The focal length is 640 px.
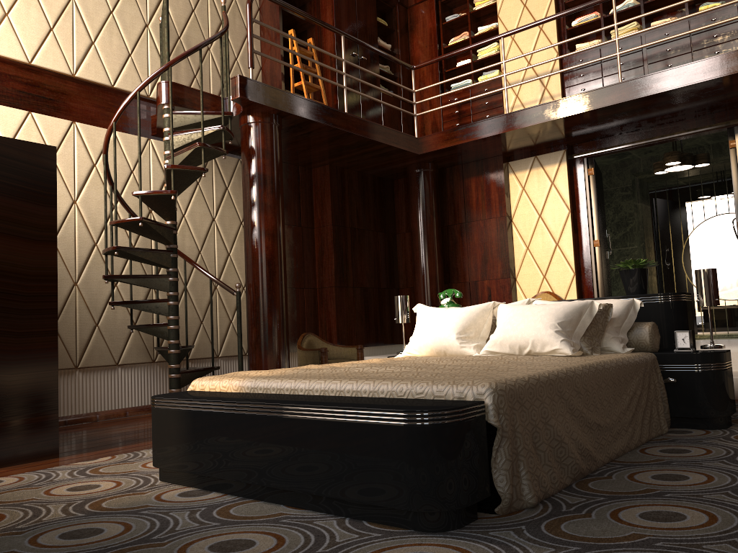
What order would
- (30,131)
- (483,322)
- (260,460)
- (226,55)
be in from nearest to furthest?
(260,460) < (483,322) < (30,131) < (226,55)

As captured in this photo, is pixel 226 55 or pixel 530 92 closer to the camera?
pixel 226 55

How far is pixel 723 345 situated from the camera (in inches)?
120

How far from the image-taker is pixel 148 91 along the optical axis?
510 cm

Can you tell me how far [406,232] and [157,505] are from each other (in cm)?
518

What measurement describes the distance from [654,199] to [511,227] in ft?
7.01

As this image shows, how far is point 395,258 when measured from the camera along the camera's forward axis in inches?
277

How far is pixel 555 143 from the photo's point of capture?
599 cm

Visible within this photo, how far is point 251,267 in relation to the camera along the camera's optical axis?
15.4 ft

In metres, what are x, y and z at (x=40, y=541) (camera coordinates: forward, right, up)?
(1.77, -0.91, -0.73)

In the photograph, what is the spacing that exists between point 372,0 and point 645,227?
3.94 meters

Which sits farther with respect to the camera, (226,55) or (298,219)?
(298,219)

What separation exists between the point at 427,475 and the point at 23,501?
150cm

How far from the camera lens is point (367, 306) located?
6.58 m

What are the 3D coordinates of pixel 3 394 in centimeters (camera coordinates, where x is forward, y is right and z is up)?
(295, -169, -54)

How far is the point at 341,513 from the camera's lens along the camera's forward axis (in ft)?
6.10

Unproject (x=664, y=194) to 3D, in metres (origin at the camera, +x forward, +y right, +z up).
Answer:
(7.23, 3.35, 0.93)

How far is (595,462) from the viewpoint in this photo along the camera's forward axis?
2.27m

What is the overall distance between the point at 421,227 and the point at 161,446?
14.4 ft

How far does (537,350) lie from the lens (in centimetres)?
294

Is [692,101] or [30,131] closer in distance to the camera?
[30,131]

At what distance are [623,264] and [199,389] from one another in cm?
236

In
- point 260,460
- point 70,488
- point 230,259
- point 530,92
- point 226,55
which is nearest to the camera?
point 260,460
